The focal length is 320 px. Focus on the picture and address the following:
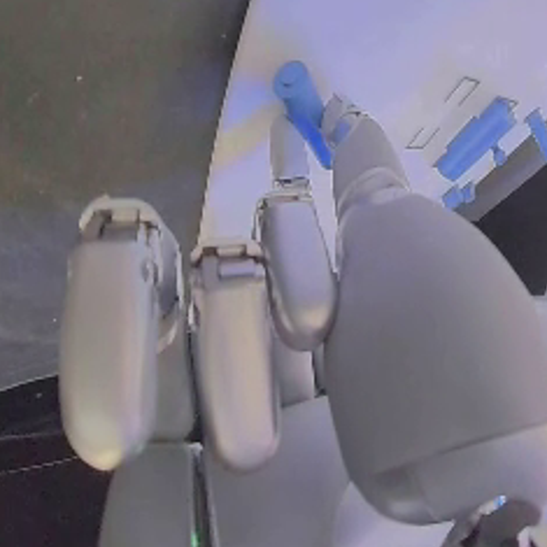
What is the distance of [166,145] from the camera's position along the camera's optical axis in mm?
129

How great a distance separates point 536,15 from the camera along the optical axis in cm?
10.6

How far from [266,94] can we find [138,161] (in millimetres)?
61

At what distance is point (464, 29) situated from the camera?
108 mm

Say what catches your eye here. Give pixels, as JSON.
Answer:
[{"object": "blue peg", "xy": [301, 108]}]

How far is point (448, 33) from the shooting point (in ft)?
0.360

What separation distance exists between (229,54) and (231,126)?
2.9 centimetres

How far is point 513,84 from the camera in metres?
0.162

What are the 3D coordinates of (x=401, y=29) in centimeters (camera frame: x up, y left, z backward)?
(8.0, -4.9, -10.3)

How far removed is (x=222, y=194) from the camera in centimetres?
16.8

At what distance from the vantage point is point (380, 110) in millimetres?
146

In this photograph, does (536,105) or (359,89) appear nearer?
(359,89)

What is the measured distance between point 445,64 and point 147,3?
138 millimetres

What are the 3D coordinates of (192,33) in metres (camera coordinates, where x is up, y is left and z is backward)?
(0.059, 0.030, -0.090)

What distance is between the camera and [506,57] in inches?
5.23

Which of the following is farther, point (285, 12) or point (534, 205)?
point (534, 205)

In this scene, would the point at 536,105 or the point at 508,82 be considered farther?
the point at 536,105
